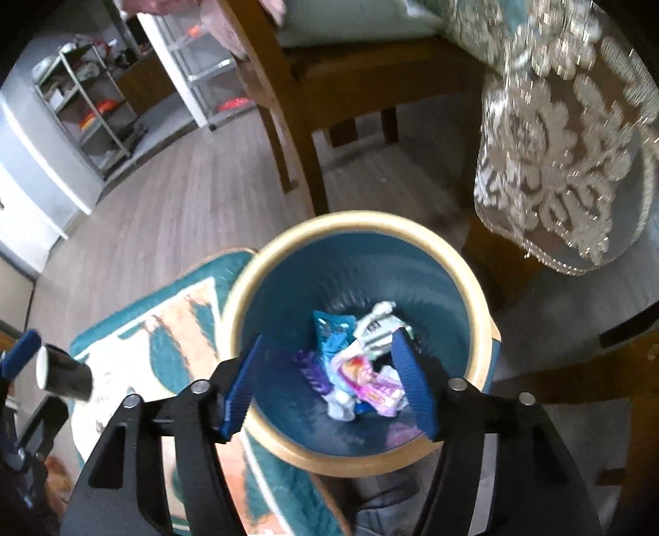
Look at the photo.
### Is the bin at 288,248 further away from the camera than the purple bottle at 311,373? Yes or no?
No

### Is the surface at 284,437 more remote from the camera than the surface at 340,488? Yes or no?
No

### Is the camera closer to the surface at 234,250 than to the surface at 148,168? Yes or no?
Yes

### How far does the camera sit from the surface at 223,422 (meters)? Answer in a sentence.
It's 0.063 metres away.

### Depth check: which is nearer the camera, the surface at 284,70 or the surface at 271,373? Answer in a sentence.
That's the surface at 284,70.

